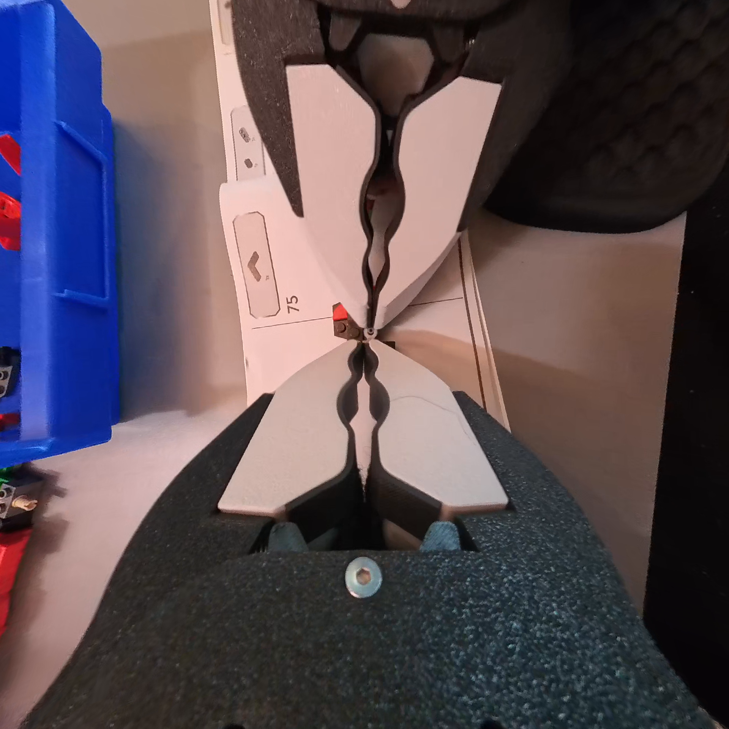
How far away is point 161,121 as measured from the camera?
0.604 ft

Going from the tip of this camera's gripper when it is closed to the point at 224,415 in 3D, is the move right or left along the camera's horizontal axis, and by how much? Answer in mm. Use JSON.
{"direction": "left", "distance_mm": 75}

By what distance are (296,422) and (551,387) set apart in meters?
0.133

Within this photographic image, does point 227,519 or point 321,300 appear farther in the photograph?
point 321,300

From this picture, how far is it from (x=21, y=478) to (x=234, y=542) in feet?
0.636

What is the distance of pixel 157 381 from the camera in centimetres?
17.0

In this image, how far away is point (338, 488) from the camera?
69 mm

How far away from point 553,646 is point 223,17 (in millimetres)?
311

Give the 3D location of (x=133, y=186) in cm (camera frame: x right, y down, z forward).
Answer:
(-13.7, -10.6, 18.2)

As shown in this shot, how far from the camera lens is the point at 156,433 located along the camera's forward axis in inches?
6.57

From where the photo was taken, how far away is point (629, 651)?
0.045 metres

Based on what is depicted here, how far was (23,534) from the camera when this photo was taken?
15.8 cm

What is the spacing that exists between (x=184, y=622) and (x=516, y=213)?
7.63 inches

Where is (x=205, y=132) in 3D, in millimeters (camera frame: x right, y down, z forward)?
(-95, -138, 182)

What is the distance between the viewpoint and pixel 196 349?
0.558ft

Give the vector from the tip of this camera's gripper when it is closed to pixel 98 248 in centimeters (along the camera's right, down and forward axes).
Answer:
(-12.6, -4.7, 0.1)

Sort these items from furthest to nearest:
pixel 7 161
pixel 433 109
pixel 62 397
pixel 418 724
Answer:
pixel 7 161, pixel 62 397, pixel 433 109, pixel 418 724

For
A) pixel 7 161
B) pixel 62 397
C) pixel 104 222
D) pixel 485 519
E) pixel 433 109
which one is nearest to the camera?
pixel 485 519

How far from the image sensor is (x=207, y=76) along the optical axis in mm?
185

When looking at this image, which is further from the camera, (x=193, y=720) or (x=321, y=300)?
(x=321, y=300)

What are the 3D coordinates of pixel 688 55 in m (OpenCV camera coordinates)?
(0.154, -0.147, 0.146)

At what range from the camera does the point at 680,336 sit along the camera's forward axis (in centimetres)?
15.2

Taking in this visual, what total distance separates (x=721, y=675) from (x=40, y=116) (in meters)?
0.371

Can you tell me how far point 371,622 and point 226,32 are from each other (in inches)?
11.43

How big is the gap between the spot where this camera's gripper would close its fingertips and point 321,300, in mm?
42

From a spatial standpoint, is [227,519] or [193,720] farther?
[227,519]

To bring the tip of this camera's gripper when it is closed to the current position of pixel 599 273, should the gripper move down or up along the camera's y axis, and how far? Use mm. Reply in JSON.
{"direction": "up", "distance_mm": 39}
